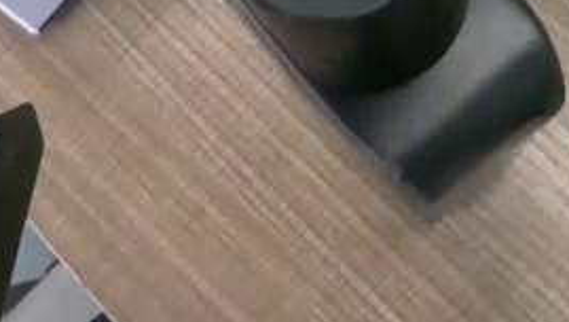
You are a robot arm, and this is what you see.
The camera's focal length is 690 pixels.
What distance separates the point at (191,149) from the camera in mm?
approximately 223 millimeters
Depth reading at the point at (147,68) in mm?
approximately 230 millimeters
Let me know the depth of the point at (66,174). (in mm)
approximately 233 millimeters
distance the point at (231,37) and the point at (510,15)
(in mm)
approximately 135 millimeters
Pick the nearer of the point at (231,37) and the point at (510,15).
the point at (510,15)
distance the point at (66,174) and the point at (13,210)
(in mm)
approximately 130 millimeters
